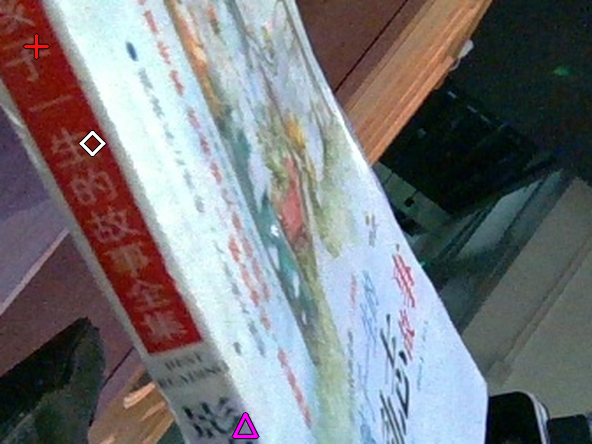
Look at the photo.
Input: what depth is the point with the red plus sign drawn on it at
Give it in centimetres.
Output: About 7.9 cm.
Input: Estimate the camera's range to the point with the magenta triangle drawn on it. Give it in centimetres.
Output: About 9.7 cm.
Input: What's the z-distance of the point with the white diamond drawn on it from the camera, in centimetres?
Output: About 8.4 cm.
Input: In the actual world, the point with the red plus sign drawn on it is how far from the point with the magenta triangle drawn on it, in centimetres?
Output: About 5.6 cm.
